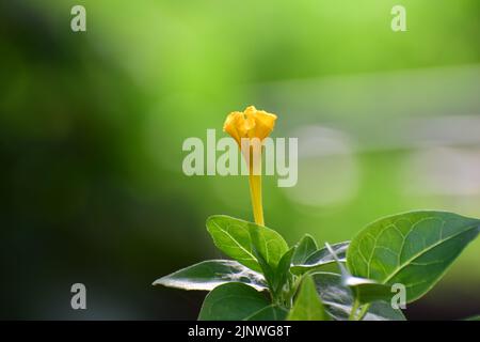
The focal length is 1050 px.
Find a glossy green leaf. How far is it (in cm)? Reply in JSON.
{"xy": [212, 276], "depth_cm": 34.9}
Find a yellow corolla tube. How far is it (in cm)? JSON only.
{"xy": [245, 141], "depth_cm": 37.1}
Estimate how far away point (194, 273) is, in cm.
34.7
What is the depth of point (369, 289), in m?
0.308
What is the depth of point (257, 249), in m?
0.341
